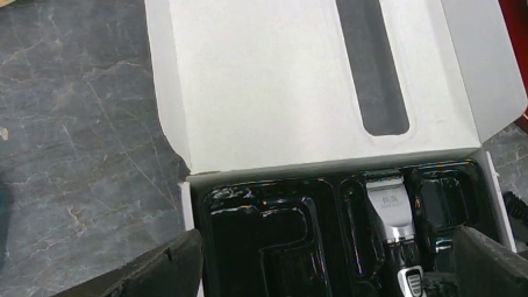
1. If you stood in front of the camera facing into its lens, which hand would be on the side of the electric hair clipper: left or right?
left
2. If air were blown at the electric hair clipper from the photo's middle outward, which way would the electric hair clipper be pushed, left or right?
right
